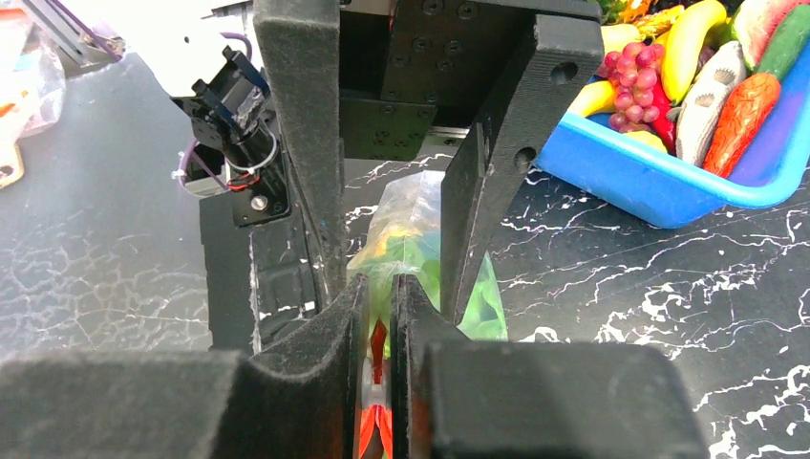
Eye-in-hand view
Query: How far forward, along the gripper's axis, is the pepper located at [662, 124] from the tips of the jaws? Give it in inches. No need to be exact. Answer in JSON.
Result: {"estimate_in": 11}
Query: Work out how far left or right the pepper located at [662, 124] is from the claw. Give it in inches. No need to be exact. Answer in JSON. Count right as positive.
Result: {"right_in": 11}
